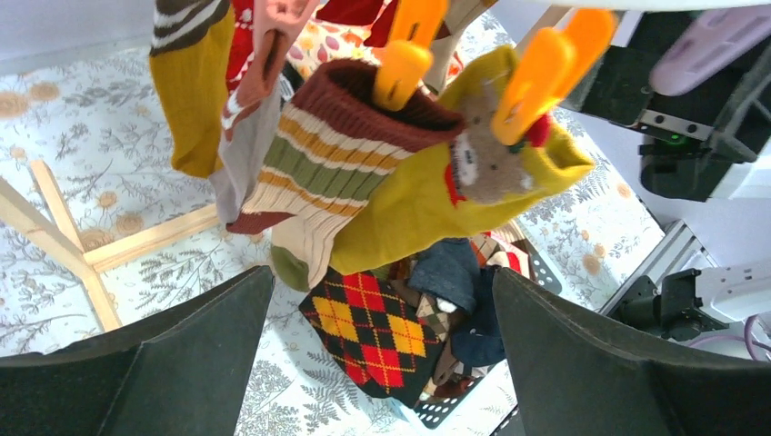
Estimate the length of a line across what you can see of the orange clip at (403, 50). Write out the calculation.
Actual span ≈ 1.7 cm
Endpoints: (386, 45), (432, 59)
Span in the image = sqrt((432 - 386)^2 + (59 - 45)^2) = 48 px
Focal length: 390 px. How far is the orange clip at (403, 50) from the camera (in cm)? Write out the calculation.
Depth = focal length * actual span / span in the image = 390 * 1.7 / 48 = 13.8 cm
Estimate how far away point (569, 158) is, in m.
0.156
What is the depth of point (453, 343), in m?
0.405
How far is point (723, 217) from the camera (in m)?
0.769
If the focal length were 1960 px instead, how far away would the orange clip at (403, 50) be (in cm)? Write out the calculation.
Depth = focal length * actual span / span in the image = 1960 * 1.7 / 48 = 69.4 cm
